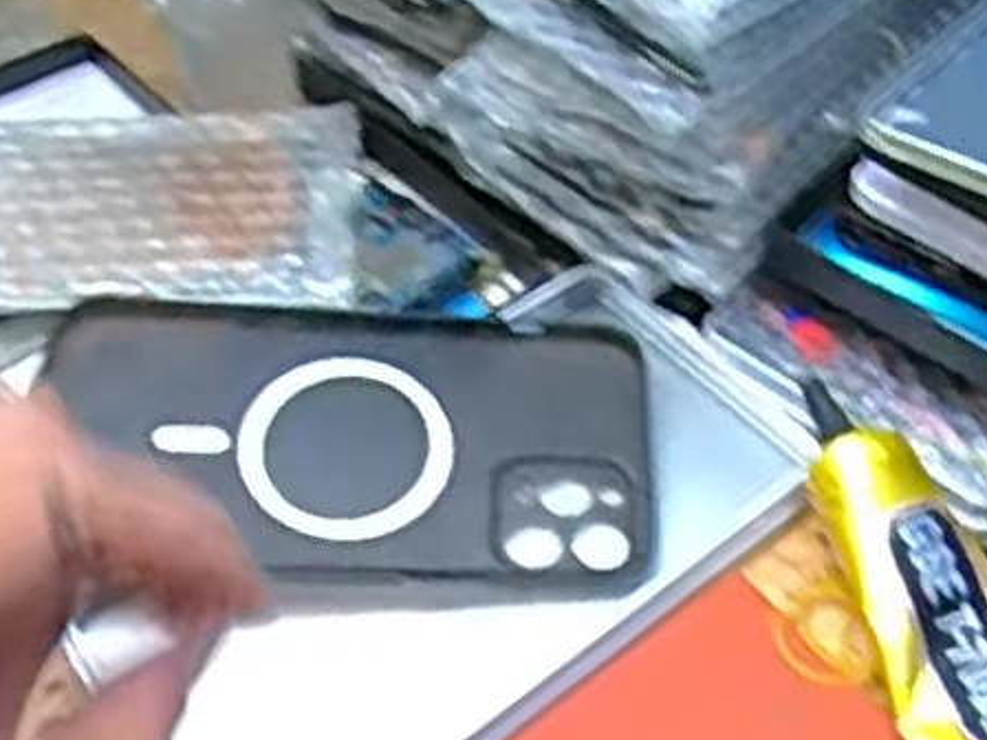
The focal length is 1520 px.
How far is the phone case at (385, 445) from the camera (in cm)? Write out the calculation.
Edges: (43, 380), (650, 413)
Physical size ≈ 16.3 cm
Size in pixels = √((650 − 43)² + (413 − 380)²) = 608 px
Depth = focal length × physical size / size in pixels = 1520 × 16.3 / 608 = 40.8 cm
